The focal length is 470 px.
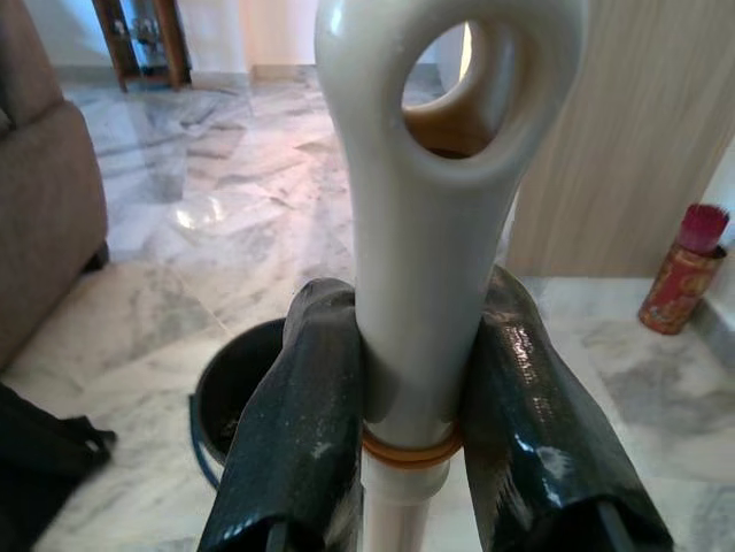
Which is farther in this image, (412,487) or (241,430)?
(412,487)

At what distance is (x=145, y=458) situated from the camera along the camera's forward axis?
0.909m

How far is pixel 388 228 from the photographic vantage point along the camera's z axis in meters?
0.062

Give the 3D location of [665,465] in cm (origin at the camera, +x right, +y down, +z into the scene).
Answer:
(56.7, 36.9, 89.1)

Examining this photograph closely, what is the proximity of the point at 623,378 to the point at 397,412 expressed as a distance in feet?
3.707

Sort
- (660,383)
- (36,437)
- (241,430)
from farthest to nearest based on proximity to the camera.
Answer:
(660,383) → (36,437) → (241,430)

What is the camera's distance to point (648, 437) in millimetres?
930

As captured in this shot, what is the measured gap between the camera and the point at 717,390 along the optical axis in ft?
3.337

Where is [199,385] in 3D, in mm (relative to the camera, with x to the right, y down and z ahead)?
(-260, 171, 706)

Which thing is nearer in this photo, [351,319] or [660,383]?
[351,319]

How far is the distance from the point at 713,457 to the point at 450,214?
113.1cm

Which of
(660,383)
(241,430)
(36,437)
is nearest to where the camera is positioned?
(241,430)

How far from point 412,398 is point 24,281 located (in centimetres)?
115.4

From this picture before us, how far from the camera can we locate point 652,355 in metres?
1.095

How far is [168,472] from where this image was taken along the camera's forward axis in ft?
2.920

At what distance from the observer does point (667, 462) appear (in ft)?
2.935

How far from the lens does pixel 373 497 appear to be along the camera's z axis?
10.5cm

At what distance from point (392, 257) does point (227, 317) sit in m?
1.206

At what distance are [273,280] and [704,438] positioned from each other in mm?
1069

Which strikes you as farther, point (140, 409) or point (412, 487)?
point (140, 409)

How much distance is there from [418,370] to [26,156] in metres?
1.159

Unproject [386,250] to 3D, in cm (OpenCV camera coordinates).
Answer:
(0.2, -0.3, 6.4)

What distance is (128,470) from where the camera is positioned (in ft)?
2.930
